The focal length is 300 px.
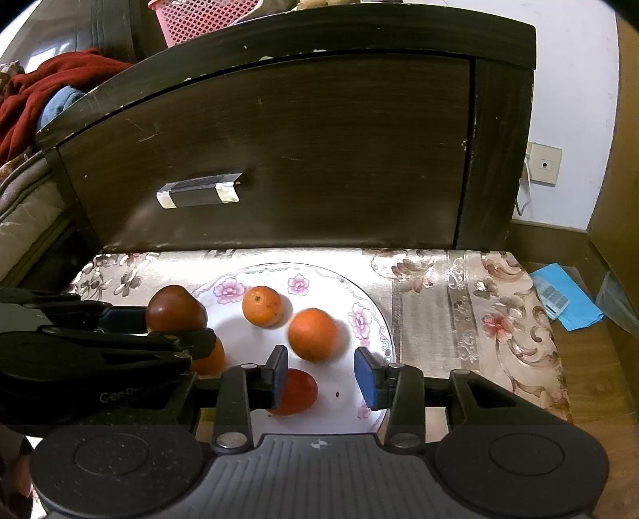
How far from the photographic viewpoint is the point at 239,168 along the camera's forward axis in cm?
23.0

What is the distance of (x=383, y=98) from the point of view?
171 mm

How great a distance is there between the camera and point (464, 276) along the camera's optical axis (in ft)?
0.755

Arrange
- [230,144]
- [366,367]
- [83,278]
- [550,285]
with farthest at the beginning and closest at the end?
[550,285], [83,278], [230,144], [366,367]

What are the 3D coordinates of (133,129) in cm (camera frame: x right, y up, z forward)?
(-18.0, 14.6, 21.3)

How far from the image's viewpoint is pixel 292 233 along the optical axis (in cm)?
26.7

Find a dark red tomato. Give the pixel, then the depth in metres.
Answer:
[175, 309], 0.161 metres

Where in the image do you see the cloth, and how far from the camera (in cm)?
(479, 303), 21.2 cm

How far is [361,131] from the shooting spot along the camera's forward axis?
192 mm

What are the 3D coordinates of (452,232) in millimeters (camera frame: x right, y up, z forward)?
(111, 42, 232)

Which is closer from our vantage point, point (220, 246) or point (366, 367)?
point (366, 367)

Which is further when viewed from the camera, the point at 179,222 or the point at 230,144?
the point at 179,222

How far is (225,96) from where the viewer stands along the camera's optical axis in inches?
7.35

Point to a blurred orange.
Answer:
(314, 335)

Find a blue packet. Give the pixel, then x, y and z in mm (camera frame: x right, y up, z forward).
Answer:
(566,300), at (573, -43, 514)

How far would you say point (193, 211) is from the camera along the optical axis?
0.271 m

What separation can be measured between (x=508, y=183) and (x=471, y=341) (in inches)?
4.94

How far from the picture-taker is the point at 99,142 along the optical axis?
22.6cm

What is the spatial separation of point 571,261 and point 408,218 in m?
0.706

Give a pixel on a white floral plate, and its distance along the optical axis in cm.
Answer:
(331, 286), 21.4 cm

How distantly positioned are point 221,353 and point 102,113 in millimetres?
266

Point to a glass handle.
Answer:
(199, 194)

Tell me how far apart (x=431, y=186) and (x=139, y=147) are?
0.268 metres
